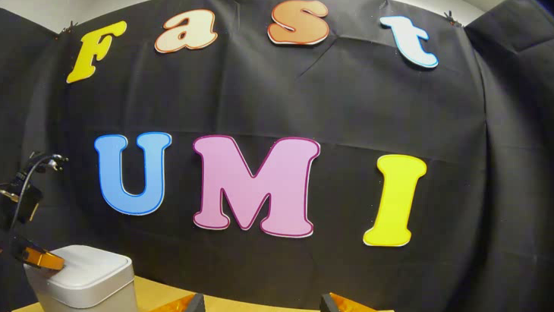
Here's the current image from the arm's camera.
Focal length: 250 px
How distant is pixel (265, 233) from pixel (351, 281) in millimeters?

337

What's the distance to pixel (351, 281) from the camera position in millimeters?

652

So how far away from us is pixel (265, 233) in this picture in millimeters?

675

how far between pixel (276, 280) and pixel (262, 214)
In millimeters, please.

261

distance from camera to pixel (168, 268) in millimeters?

716

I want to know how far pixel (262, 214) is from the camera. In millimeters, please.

674

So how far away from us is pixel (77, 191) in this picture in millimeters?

744

